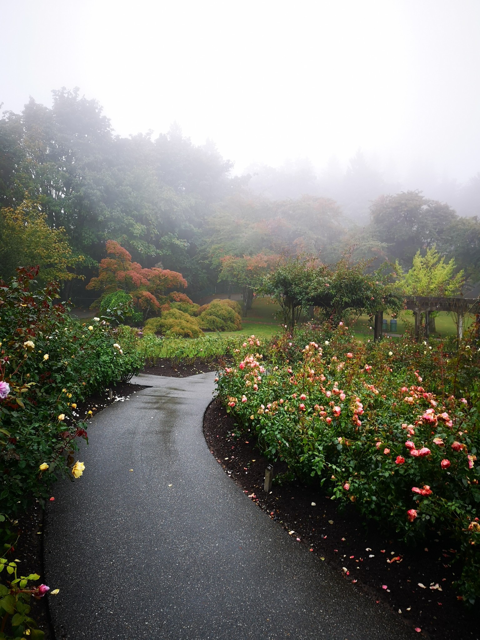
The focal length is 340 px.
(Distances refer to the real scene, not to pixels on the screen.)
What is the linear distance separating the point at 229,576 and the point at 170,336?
31.5ft

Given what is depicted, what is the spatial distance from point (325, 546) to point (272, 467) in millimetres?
681

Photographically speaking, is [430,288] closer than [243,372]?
No

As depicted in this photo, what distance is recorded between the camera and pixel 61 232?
606 inches

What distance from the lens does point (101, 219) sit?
54.5 ft

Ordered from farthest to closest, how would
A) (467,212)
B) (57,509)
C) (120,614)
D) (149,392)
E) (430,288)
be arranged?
(467,212), (430,288), (149,392), (57,509), (120,614)

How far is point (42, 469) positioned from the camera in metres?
1.89

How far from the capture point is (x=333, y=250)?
18609mm

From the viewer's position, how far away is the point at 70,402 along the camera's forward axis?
11.0 feet

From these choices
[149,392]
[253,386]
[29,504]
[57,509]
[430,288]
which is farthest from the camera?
[430,288]

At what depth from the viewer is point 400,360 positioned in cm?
600

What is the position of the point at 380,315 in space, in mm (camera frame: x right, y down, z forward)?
(4058, -140, 9766)

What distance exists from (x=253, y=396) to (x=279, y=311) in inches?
280

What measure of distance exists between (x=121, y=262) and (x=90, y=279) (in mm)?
4463

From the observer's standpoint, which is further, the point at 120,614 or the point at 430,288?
the point at 430,288

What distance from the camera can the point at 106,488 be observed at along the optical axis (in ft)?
8.55

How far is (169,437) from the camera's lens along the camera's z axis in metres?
3.67

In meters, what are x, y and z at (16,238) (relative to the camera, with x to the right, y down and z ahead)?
(-7.33, -2.67, 11.09)

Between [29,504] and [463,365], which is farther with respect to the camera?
[463,365]

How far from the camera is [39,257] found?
12.4m

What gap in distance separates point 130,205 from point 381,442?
59.3 ft

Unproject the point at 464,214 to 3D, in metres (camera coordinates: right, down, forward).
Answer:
(23.41, -11.01, 35.38)

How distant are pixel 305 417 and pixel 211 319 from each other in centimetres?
1149
